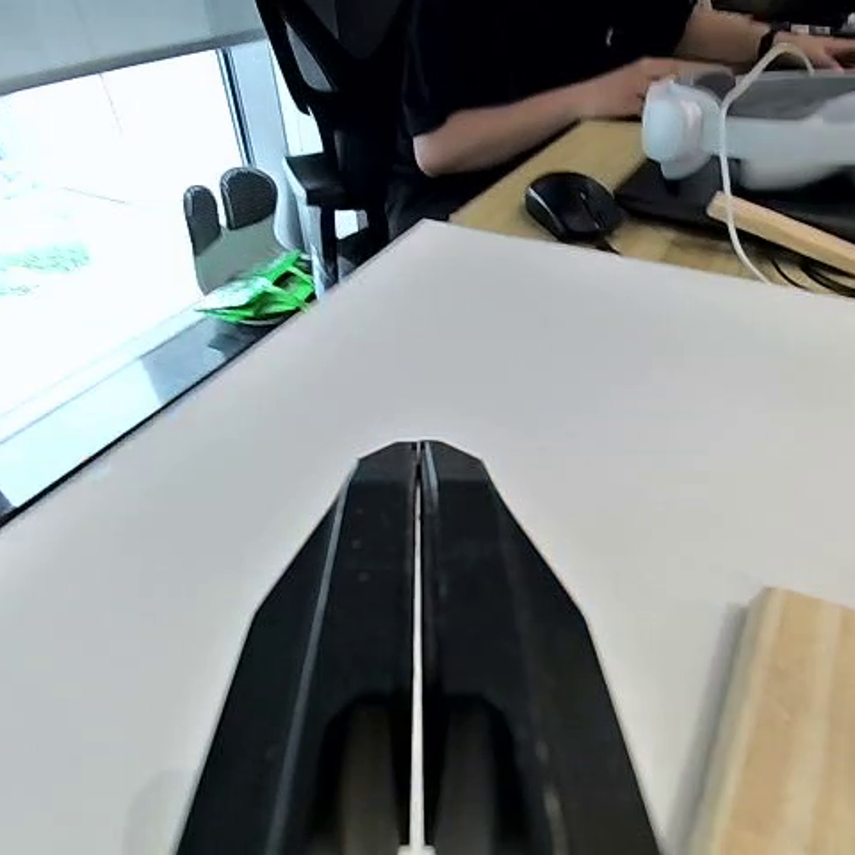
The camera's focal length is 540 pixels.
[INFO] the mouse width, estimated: 3.5 inches
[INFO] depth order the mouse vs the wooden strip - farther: the mouse
